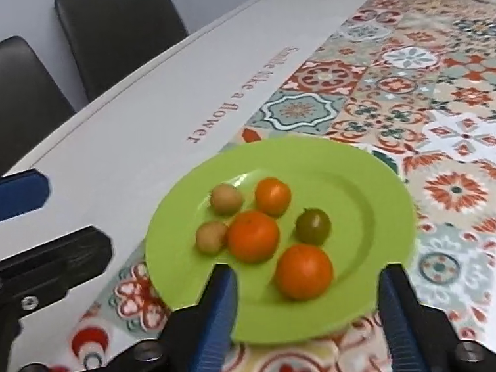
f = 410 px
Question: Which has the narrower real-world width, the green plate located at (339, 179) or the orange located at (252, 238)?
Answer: The orange.

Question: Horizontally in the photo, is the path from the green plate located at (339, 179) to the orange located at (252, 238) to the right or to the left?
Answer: Left.

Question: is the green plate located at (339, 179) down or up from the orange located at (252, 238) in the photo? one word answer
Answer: Up.

